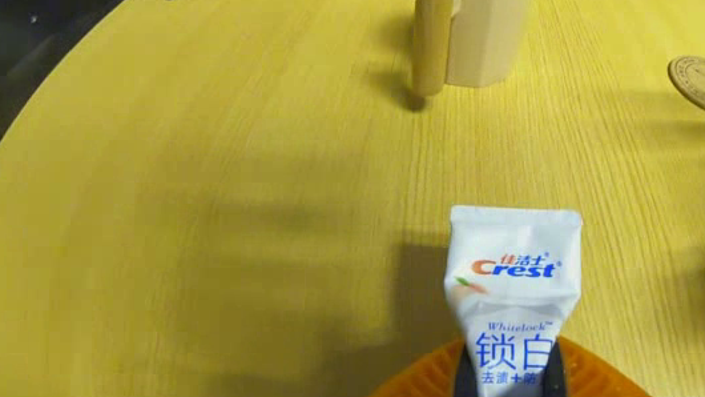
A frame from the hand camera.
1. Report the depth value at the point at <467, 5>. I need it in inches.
Roughly 8.9 inches.
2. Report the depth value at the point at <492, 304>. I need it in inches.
Roughly 4.8 inches.
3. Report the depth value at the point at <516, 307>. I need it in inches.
Roughly 4.7 inches.
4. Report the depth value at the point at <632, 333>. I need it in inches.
Roughly 6.5 inches.
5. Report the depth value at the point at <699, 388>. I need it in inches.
Roughly 5.4 inches.
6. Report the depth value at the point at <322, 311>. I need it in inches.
Roughly 7.9 inches.
